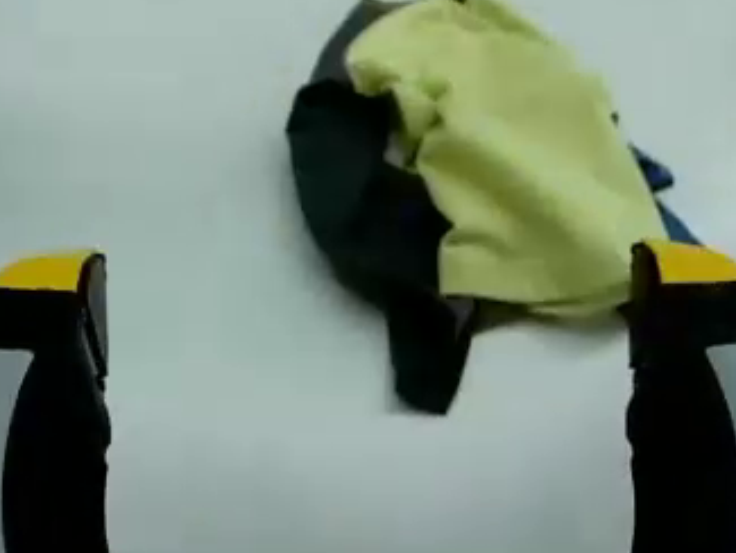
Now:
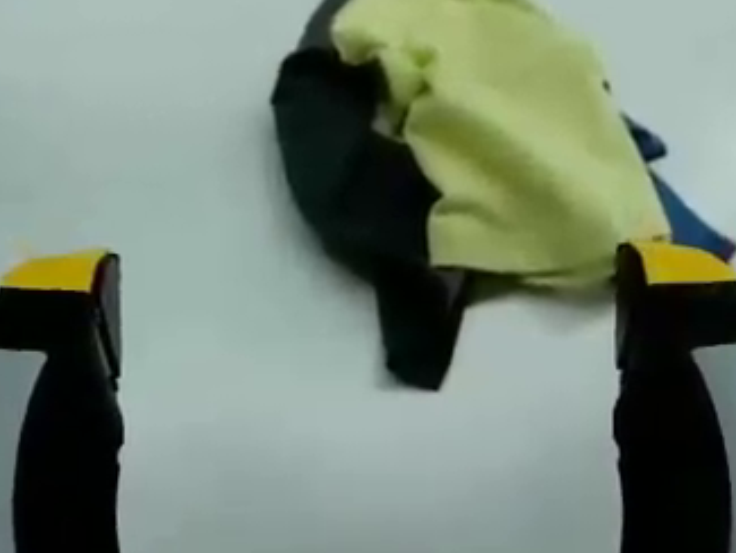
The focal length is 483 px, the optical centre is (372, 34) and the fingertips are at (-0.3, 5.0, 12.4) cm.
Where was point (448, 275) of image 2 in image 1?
[456, 303]
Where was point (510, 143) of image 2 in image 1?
[520, 174]
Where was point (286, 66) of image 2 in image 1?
[300, 97]
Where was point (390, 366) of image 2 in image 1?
[398, 390]
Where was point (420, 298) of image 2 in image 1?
[429, 323]
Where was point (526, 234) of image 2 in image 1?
[534, 263]
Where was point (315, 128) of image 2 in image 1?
[329, 158]
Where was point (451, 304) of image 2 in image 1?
[460, 331]
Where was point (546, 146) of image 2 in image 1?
[555, 176]
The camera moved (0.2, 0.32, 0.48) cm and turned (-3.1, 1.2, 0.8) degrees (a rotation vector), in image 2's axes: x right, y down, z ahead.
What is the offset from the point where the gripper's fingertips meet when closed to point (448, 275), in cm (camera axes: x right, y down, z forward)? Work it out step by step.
In image 1: (456, 303)
Lens distortion: too large to triangulate
Estimated depth: about 18.2 cm
Right of the camera: about 3.1 cm
Down from the camera: about 10.1 cm
Offset = (right, down, depth) - fingertips = (3.1, 10.1, 18.2) - (-0.3, 5.0, 12.4) = (3.4, 5.1, 5.8) cm
Between the fingers? no
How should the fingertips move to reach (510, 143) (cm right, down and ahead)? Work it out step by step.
In image 1: (520, 174)
Lens distortion: small
Without the rotation = (520, 174) rotated by (3.1, -1.2, -0.8) degrees = (509, 143)
Disparity in x = 509 - 510 = -1 px, too small to triangulate
Estimated depth: about 22.3 cm
Right of the camera: about 6.7 cm
Down from the camera: about 5.3 cm
Offset = (right, down, depth) - fingertips = (6.7, 5.3, 22.3) - (-0.3, 5.0, 12.4) = (7.0, 0.3, 9.9) cm
Between the fingers? no
